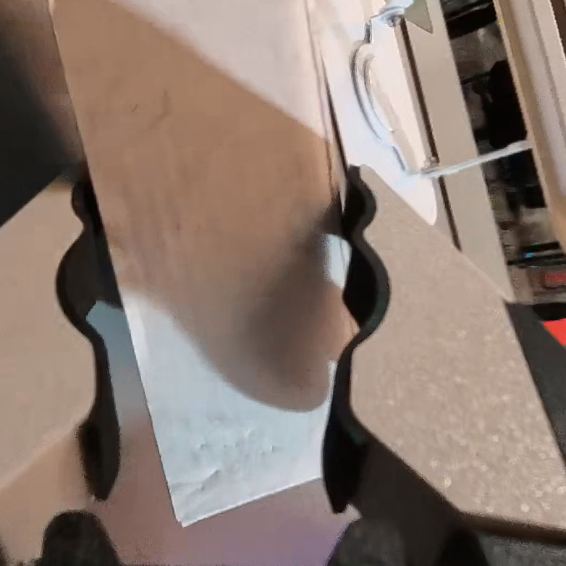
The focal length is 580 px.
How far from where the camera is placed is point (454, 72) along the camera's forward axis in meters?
0.699

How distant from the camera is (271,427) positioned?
142mm

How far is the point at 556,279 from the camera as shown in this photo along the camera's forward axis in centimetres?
407.1

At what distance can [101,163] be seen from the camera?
0.373 ft

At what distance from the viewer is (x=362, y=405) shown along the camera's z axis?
77 millimetres

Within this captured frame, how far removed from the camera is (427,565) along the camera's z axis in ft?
0.245

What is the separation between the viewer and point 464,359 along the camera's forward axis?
0.084 meters

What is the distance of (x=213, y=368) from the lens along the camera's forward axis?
0.134 meters

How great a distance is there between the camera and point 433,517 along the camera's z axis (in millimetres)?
70
